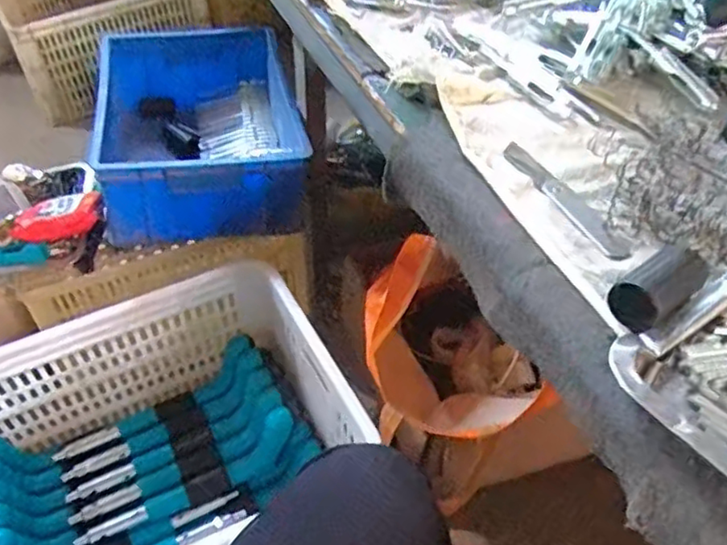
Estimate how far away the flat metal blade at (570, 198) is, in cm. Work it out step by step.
Edges: (508, 145), (627, 258)
Actual size ≈ 12.9 cm
Size in pixels = sqrt((627 - 508)^2 + (258 - 145)^2) = 164 px
Focal length ≈ 640 px
Distance = focal length * actual size / size in pixels = 640 * 12.9 / 164 = 50.3 cm
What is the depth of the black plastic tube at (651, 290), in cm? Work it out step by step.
Edges: (617, 320), (697, 254)
Actual size ≈ 6.6 cm
Size in pixels = sqrt((697 - 617)^2 + (320 - 254)^2) = 104 px
Distance = focal length * actual size / size in pixels = 640 * 6.6 / 104 = 40.6 cm
